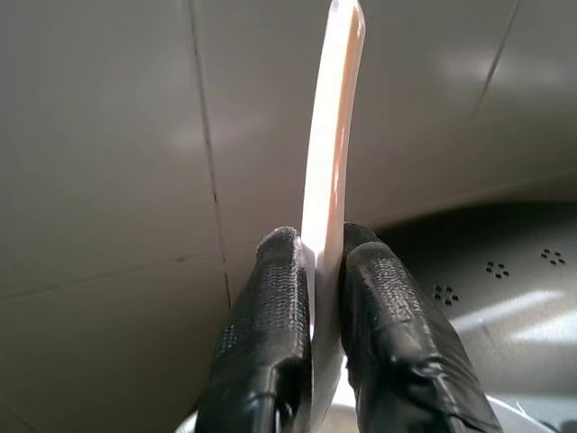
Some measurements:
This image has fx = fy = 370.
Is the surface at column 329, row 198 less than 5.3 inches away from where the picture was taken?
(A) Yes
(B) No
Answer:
A
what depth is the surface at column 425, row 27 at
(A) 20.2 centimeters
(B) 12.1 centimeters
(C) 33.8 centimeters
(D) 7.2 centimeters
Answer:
A
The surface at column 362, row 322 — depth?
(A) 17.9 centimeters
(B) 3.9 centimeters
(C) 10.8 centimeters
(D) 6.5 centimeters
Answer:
D
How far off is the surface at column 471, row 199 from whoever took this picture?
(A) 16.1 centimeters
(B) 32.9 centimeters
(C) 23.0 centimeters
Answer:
B
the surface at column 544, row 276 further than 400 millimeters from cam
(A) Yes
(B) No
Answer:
B
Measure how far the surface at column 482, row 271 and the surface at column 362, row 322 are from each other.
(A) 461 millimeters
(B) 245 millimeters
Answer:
B
